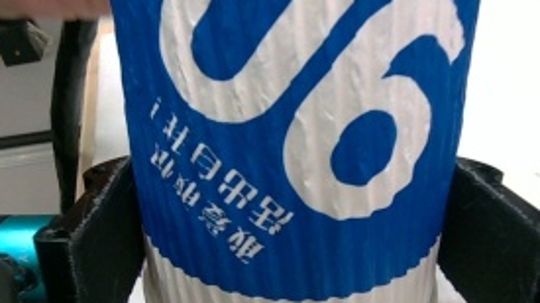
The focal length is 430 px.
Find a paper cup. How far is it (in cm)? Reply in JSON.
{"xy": [295, 69], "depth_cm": 6.2}
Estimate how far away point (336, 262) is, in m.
0.08
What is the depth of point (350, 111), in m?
0.07
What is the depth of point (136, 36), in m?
0.07
